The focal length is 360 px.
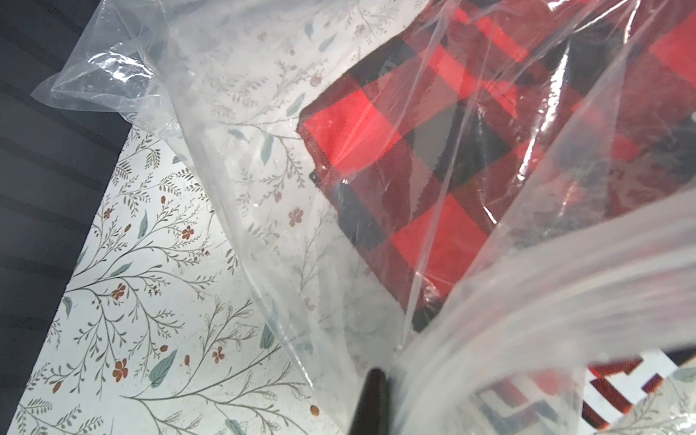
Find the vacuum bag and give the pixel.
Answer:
[260, 86]

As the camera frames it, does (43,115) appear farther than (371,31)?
Yes

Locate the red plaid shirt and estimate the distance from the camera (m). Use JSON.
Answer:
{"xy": [425, 153], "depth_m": 0.198}

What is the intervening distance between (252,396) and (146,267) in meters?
0.19

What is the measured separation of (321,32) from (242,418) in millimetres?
355

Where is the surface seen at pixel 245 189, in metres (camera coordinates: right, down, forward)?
(-0.102, -0.028, 0.378)

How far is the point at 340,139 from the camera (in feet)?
0.75

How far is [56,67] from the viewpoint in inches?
19.00

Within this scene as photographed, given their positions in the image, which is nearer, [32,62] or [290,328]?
[290,328]

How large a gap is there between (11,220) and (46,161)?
0.07 m

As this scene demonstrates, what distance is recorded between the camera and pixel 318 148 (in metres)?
0.24

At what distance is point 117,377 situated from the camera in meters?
0.37

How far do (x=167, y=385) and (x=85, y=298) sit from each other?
0.520ft

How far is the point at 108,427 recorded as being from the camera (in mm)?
353

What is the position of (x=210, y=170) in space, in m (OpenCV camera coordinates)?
(-0.146, -0.049, 0.401)

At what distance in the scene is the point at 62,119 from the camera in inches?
19.29

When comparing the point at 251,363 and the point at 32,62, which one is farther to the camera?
the point at 32,62

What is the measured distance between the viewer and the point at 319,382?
281 millimetres

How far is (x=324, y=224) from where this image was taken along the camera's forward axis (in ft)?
1.05
